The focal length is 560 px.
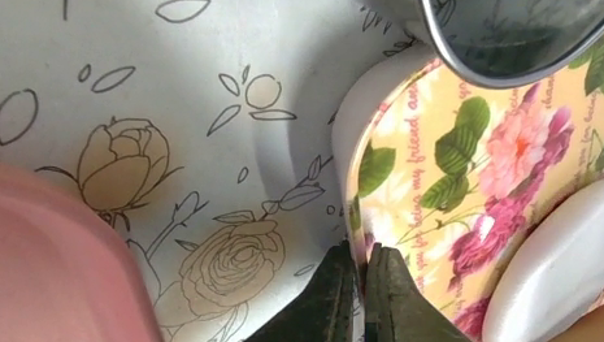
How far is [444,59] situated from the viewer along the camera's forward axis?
3.26 inches

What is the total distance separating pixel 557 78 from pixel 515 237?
0.064 m

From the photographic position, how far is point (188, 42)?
10.0cm

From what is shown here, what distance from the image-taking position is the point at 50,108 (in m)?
0.094

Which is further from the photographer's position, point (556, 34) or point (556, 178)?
point (556, 178)

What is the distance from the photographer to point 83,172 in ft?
0.335

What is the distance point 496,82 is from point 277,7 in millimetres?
42

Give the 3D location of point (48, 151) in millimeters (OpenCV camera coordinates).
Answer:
(-41, -3, 97)

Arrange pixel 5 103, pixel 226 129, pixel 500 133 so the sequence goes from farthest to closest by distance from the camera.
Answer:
pixel 500 133 → pixel 226 129 → pixel 5 103

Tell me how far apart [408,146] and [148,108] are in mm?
64

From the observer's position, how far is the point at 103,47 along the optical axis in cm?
9.3

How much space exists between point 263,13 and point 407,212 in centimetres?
7.1

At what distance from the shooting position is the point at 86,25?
0.295 feet

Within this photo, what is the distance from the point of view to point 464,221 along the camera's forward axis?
17.0cm

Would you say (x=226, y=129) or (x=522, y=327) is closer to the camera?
(x=226, y=129)

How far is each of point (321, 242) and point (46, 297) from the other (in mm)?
64

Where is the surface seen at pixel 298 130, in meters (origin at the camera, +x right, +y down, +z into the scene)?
(0.000, -0.009, 0.122)

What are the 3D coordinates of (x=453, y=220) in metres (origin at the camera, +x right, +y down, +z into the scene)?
(0.047, 0.015, 0.166)

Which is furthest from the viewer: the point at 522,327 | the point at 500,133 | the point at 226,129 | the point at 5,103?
the point at 522,327

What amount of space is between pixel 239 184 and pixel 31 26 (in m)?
0.050

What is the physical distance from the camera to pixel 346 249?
134 mm

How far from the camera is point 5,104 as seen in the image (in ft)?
0.295

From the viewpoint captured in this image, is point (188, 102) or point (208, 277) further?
point (208, 277)
